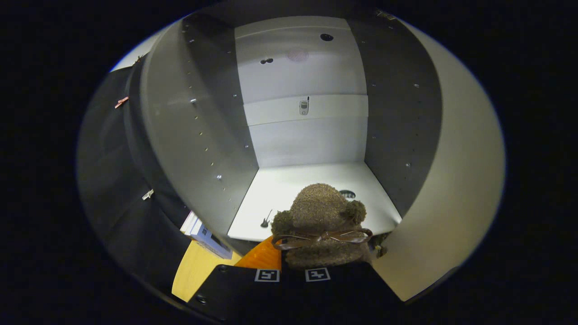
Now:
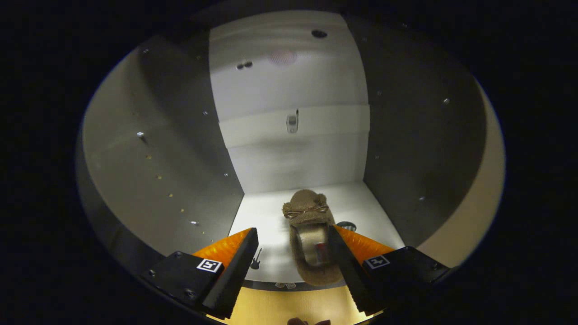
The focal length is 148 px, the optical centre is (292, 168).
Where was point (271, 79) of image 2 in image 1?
[288, 72]
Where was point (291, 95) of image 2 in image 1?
[304, 85]
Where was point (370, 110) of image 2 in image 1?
[368, 99]
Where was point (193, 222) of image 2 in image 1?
[218, 176]
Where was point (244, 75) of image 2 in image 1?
[266, 69]
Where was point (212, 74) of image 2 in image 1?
[239, 66]
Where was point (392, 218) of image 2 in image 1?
[387, 190]
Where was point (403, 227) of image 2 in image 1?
[396, 197]
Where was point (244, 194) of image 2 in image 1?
[259, 167]
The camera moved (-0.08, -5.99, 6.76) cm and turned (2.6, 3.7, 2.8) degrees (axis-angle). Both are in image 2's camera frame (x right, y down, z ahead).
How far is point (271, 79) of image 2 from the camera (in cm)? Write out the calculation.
Same point in image 1: (288, 72)
Lens distortion: too large to triangulate
Depth by eye ≈ 25.6 cm
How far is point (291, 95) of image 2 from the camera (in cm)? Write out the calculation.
Same point in image 1: (304, 85)
Lens distortion: too large to triangulate
Depth by eye ≈ 27.6 cm
